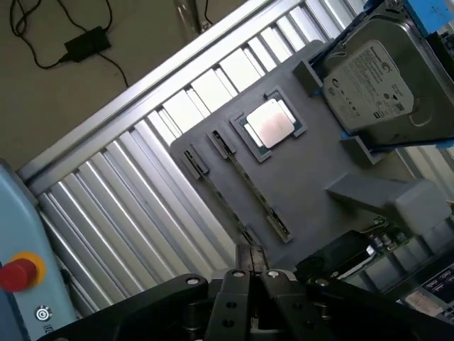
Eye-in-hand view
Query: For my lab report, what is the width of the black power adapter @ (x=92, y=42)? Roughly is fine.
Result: roughly 9 centimetres
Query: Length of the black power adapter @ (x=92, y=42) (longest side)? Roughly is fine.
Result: roughly 18 centimetres
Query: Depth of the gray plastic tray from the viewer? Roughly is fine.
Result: roughly 31 centimetres
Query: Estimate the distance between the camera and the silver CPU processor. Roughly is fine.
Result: roughly 21 centimetres
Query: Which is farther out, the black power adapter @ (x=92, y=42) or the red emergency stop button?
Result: the black power adapter
